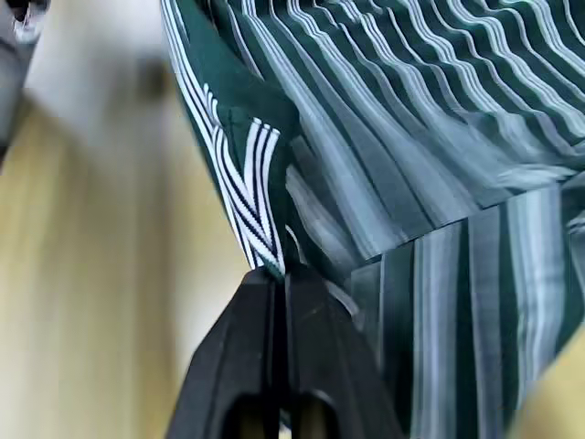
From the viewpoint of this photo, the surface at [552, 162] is 0.139 metres away.
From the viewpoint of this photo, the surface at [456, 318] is 0.119 metres away.
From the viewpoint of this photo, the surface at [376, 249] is 0.135 metres away.
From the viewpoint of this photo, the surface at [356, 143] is 0.163 metres away.
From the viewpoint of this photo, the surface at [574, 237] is 0.118 metres away.
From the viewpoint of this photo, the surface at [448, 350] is 0.116 metres away.
